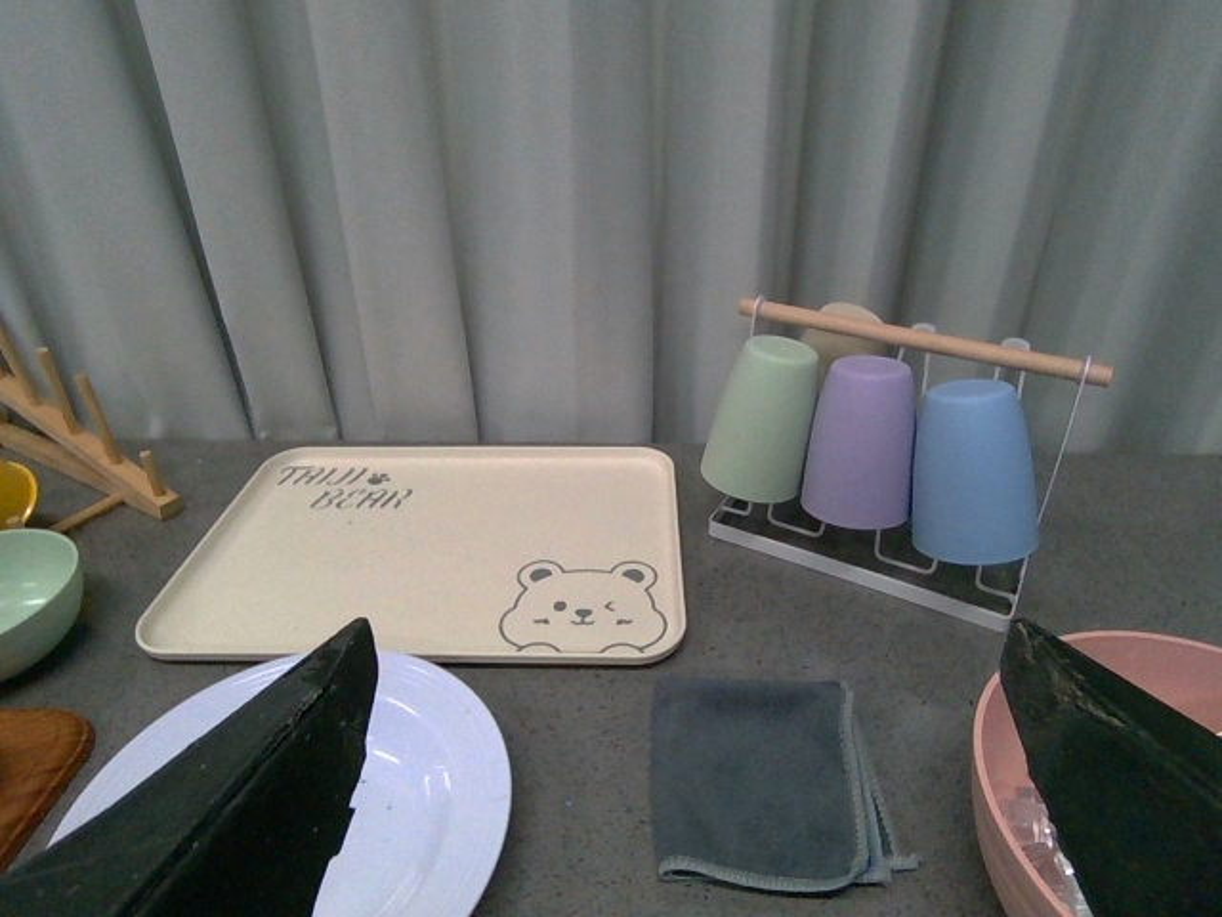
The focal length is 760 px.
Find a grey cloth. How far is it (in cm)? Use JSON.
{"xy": [762, 784], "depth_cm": 41.0}
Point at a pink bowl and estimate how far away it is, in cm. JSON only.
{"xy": [1169, 673], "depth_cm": 38.1}
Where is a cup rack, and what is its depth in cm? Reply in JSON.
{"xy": [927, 339], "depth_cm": 52.7}
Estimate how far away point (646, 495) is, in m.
0.681
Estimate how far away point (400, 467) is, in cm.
73.2
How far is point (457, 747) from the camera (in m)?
0.411
